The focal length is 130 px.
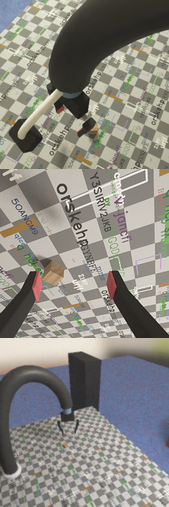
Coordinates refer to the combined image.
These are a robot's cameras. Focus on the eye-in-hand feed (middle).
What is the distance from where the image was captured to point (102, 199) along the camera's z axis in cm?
14.3

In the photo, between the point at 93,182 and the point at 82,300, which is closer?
the point at 93,182

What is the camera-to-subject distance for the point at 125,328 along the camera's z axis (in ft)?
1.13

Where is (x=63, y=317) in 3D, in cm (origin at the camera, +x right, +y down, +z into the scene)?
(-4.7, 14.3, 29.3)

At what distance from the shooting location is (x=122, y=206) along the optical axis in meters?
0.15

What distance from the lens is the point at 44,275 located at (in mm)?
179

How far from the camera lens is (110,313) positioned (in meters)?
0.29

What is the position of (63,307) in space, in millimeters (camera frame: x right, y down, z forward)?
(-43, 111, 268)

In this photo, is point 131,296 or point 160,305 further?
point 160,305

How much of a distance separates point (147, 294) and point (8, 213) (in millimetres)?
264

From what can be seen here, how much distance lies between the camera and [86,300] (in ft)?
0.85

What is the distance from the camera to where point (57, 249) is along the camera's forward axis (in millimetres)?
179

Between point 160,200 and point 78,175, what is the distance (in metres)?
0.09

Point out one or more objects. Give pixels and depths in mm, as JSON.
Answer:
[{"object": "cube", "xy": [53, 273], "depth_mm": 175}]

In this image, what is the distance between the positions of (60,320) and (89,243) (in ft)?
0.71

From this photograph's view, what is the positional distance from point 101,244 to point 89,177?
0.08 m

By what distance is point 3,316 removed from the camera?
81 millimetres
